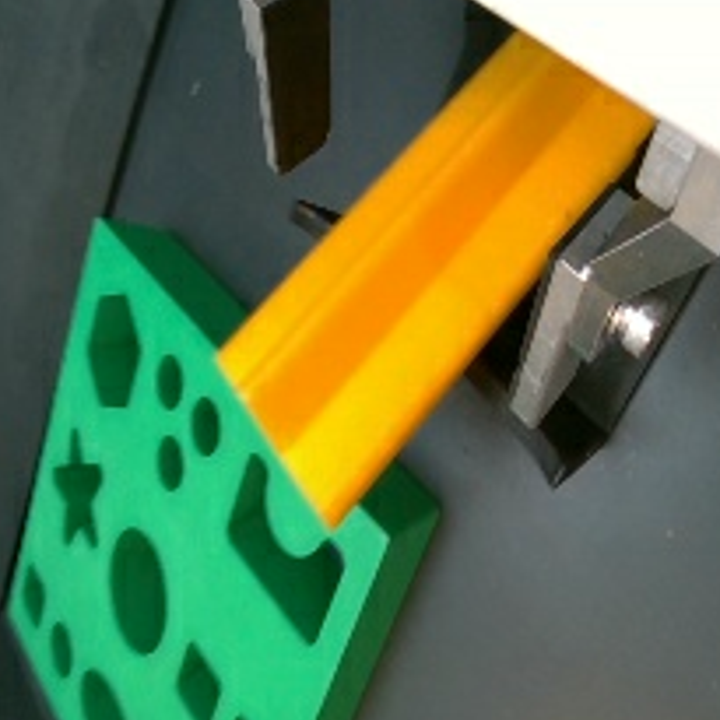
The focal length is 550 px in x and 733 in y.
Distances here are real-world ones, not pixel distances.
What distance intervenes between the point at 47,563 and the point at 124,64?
25.0cm

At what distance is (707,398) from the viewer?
0.197m

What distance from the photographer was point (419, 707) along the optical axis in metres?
0.264

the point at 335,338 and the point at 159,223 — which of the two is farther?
the point at 159,223

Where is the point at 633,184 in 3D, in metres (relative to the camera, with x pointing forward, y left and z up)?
(0.204, -0.103, 0.050)

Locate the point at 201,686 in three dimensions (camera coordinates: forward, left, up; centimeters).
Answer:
(29.5, 8.5, -13.2)

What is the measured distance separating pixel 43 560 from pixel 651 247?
38.7 centimetres

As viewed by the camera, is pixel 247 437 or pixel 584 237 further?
pixel 247 437

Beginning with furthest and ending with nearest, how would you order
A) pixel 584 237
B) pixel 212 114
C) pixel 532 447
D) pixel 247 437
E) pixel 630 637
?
pixel 212 114 → pixel 247 437 → pixel 630 637 → pixel 532 447 → pixel 584 237

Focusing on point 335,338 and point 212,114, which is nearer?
point 335,338

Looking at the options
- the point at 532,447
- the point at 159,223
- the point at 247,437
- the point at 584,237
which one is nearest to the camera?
the point at 584,237

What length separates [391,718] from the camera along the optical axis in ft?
0.896

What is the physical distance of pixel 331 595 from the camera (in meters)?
0.269

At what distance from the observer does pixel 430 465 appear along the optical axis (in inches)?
10.22

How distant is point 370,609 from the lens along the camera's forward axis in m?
0.233

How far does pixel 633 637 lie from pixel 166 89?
352mm

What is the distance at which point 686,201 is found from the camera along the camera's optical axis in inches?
3.63

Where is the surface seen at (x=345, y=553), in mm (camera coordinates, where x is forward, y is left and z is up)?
(226, 6, -60)

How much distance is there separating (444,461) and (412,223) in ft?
0.417

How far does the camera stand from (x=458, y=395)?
25.1 cm

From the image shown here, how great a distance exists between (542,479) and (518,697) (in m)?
0.073

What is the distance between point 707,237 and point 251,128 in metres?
0.275

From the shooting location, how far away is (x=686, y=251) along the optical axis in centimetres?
9.5
